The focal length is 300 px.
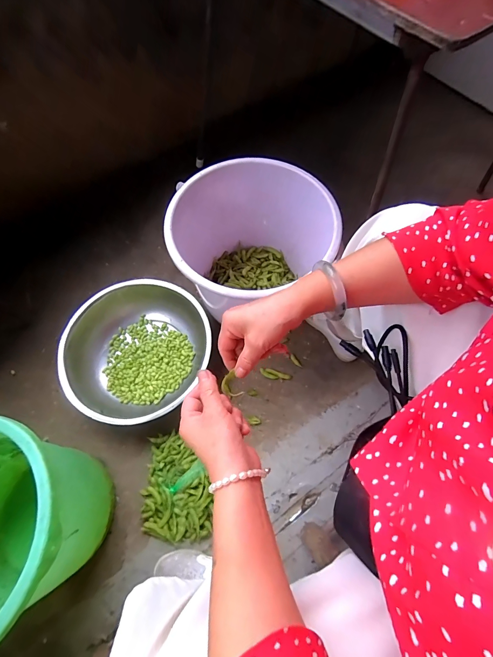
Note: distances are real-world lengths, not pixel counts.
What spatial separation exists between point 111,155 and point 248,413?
921 mm

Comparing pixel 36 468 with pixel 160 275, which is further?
pixel 160 275

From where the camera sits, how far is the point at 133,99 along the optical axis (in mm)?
902

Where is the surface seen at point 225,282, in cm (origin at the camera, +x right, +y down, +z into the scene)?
(-5.8, -12.7, 84.4)

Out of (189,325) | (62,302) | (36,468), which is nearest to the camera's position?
(36,468)

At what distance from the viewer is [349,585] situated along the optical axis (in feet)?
1.016

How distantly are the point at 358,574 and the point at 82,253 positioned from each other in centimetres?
103.4

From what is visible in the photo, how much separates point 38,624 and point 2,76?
1.198m

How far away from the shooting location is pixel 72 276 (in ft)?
3.077

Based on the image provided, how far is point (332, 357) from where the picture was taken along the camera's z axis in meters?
0.814

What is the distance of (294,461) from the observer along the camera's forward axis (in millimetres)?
714

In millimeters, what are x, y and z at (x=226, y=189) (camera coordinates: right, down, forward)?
(-46, -322, 704)

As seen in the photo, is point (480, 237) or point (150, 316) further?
point (150, 316)

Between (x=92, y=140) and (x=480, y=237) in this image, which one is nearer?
(x=480, y=237)

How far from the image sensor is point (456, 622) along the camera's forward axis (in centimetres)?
15.0

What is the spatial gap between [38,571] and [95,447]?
0.360 m

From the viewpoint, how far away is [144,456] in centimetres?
72.7

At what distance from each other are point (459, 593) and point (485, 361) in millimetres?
135

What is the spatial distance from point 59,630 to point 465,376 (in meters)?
0.850

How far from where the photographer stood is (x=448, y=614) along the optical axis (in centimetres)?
15.4

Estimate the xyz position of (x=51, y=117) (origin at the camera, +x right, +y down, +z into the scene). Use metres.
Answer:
(-0.543, -0.587, 0.845)

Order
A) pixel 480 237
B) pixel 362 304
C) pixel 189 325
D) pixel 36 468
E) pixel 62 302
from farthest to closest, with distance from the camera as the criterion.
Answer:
pixel 62 302, pixel 189 325, pixel 36 468, pixel 362 304, pixel 480 237

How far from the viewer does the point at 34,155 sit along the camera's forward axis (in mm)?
865
